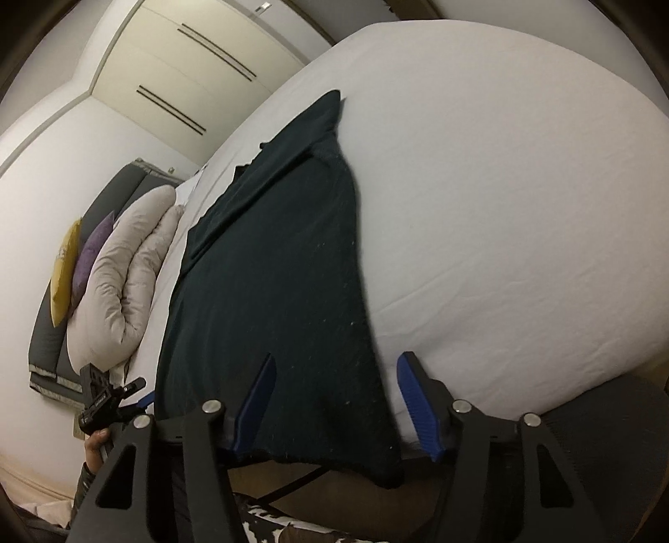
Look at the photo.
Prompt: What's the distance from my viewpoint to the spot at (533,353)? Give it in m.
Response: Depth: 0.077 meters.

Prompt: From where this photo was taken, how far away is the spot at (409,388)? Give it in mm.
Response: Maybe 95 millimeters.

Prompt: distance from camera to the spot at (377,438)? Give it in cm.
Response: Maybe 10.5 centimeters.

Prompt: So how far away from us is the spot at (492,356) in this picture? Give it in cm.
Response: 9.0 centimeters from the camera.

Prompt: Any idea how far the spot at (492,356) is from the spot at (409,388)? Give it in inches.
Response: About 1.5 inches.

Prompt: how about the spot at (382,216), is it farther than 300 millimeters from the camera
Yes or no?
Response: no

